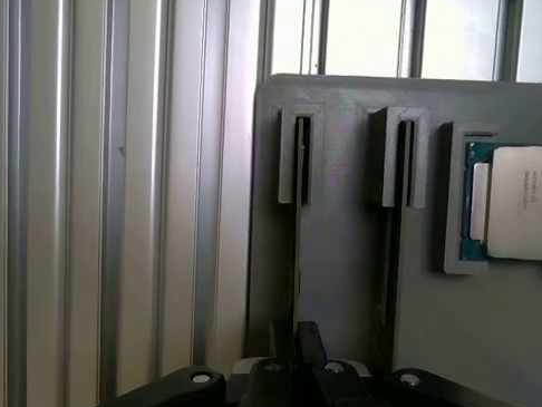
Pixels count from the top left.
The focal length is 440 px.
The z-distance from the camera to the grey holder near (342,260) is 18.0 centimetres.
The picture puts the ram near (298,229) at a depth of 16.9 centimetres.
Seen from the camera, the processor near (532,202) lies at a depth of 16.6 centimetres.
Point (212,244) appears at a camera distance of 18.5 centimetres.
Seen from the camera, point (129,204) lies at a depth of 18.1 centimetres.
